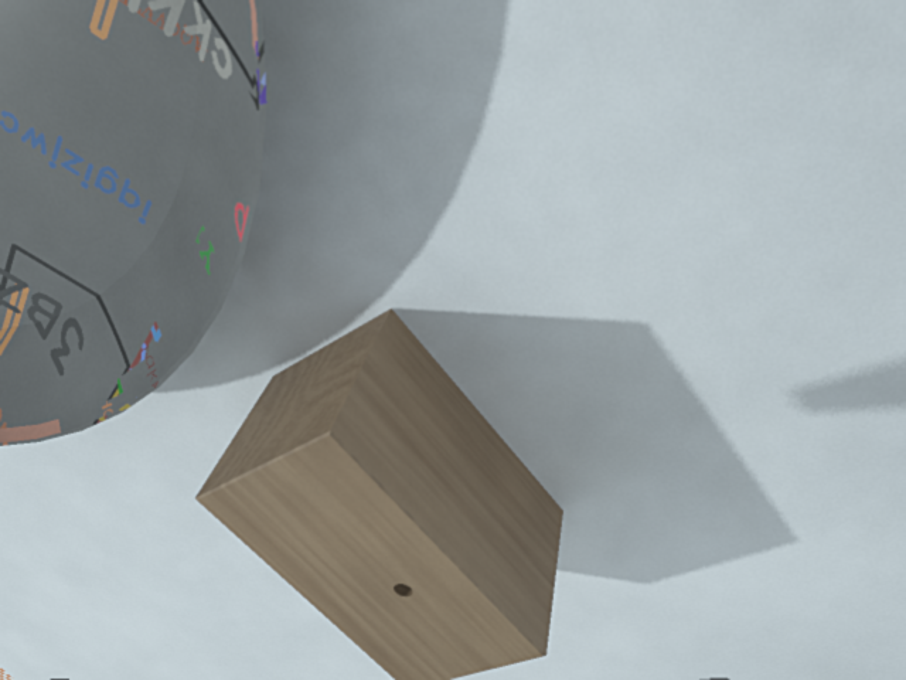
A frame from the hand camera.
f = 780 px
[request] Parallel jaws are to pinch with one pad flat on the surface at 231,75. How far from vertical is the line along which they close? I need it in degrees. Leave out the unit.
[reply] 43
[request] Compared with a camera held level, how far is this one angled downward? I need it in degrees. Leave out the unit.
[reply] 53
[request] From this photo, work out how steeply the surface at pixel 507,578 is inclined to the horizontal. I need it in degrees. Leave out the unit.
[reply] 90
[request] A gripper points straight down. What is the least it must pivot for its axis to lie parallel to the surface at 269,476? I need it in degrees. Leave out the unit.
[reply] 90
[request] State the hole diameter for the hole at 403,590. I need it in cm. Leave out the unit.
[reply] 0.5
